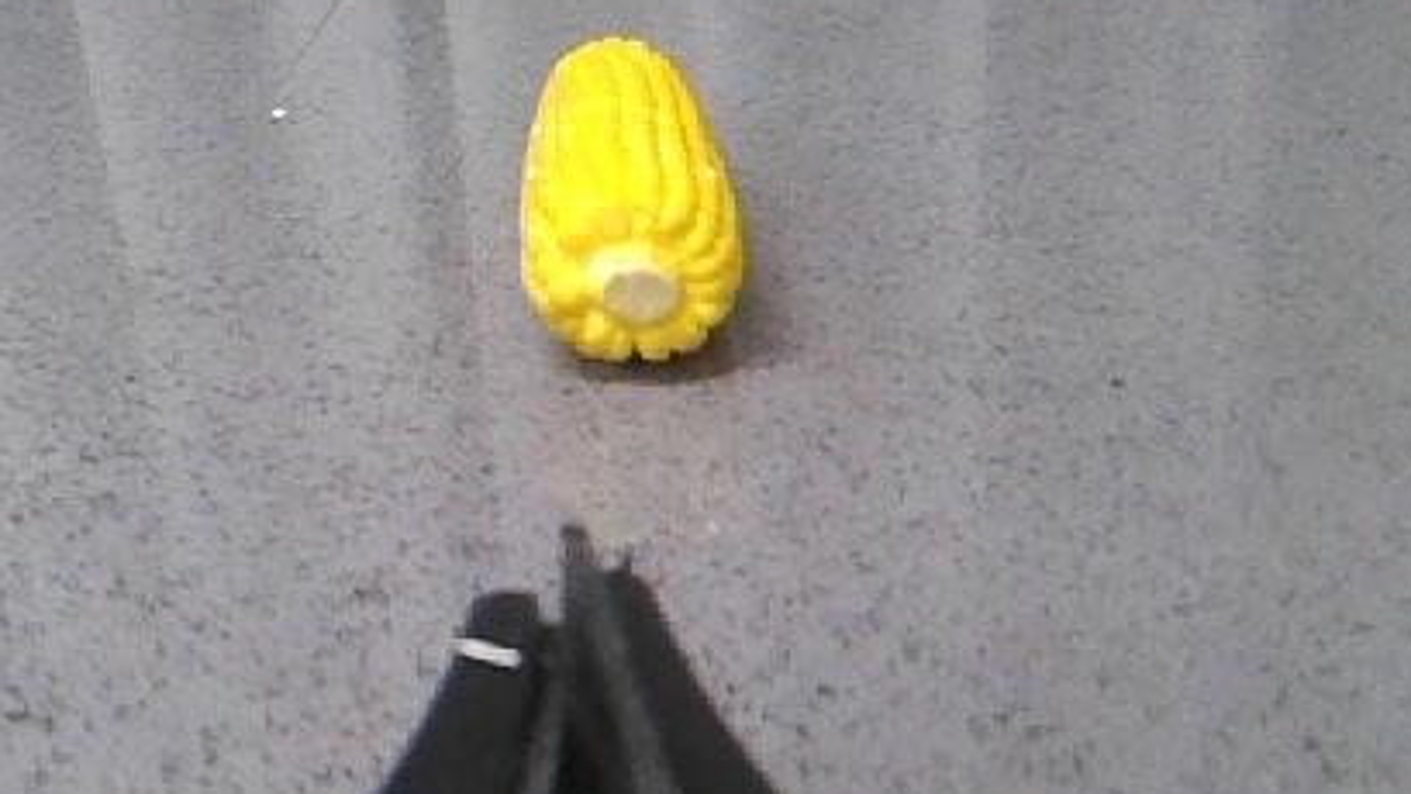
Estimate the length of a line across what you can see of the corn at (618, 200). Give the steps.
Actual size ≈ 4.9 cm
Edge pixels: (522, 200), (736, 200)
Size in pixels = 736 - 522 = 214 px
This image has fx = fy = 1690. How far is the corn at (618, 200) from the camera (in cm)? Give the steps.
Depth = focal length · actual size / size in pixels = 1690 · 4.9 / 214 = 38.7 cm
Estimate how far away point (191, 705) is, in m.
0.288
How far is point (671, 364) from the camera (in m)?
0.389
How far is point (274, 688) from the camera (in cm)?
29.0
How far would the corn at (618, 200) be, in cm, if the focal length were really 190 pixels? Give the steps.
Depth = focal length · actual size / size in pixels = 190 · 4.9 / 214 = 4.4 cm
